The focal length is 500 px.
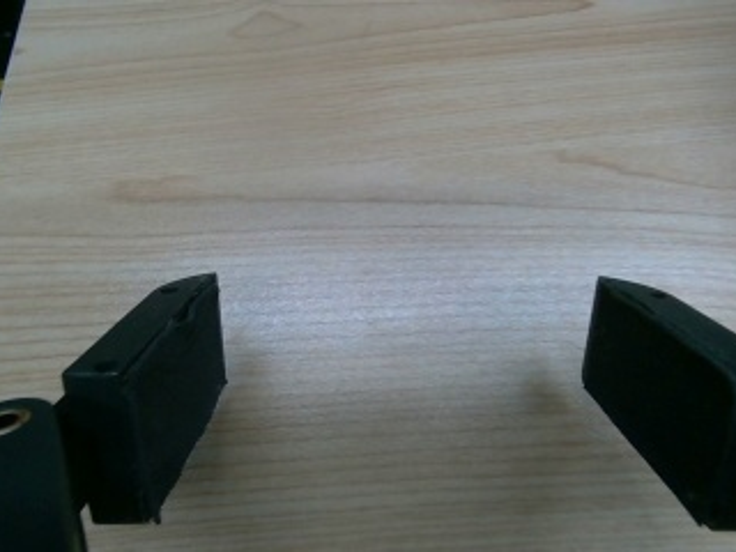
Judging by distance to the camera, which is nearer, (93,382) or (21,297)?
(93,382)

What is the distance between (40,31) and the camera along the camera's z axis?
151 mm

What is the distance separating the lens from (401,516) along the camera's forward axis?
9.9 centimetres

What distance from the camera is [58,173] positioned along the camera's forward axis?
0.130 metres

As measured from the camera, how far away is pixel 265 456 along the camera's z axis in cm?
10.3

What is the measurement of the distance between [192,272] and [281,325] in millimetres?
26

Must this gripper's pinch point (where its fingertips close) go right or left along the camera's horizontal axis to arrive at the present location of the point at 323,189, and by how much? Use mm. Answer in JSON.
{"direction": "left", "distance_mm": 18}

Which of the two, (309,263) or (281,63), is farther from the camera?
(281,63)

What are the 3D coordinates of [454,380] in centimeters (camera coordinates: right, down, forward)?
(1.9, 2.3, 10.9)

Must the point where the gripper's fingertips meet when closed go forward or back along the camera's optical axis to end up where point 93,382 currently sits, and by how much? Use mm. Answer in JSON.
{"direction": "back", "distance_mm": 53}

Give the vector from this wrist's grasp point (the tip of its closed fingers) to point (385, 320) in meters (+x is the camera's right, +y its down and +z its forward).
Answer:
(-0.003, 0.003, 0.001)

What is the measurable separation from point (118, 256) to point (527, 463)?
0.344ft

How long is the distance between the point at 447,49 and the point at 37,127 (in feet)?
0.390

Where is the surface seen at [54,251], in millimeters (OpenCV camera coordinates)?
(-78, -6, 121)

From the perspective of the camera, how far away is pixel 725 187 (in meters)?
0.130

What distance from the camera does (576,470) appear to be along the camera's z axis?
0.103 m

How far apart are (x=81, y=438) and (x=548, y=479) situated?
0.281 feet

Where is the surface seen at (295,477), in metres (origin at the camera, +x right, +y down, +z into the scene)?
(-0.015, 0.041, 0.101)

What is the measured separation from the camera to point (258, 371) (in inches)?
4.31

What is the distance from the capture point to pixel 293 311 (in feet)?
0.377

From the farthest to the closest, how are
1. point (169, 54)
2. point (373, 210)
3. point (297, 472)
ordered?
point (169, 54) → point (373, 210) → point (297, 472)

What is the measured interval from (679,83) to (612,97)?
0.021 m

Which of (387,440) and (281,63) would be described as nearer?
(387,440)

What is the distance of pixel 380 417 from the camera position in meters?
0.106

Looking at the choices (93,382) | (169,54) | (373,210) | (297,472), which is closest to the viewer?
(93,382)

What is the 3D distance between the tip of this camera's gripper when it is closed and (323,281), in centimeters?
1.9
